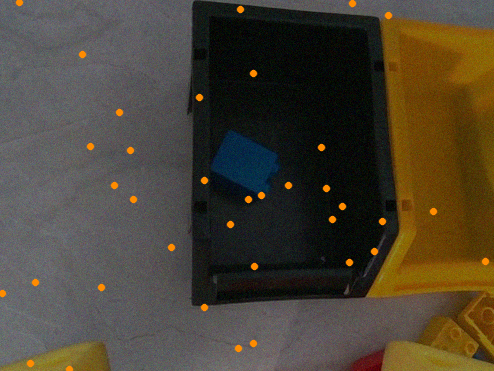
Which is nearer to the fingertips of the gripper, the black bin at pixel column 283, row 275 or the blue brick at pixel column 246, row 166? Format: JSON {"value": "black bin"}
